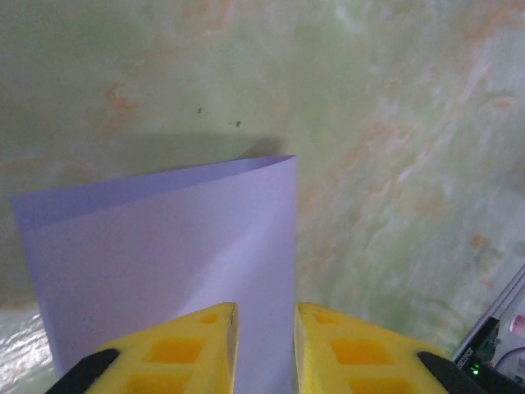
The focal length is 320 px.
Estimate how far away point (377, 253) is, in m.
0.211
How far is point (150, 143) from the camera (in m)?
0.105
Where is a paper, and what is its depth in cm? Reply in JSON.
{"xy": [128, 254], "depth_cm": 10.7}
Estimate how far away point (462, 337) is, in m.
0.378
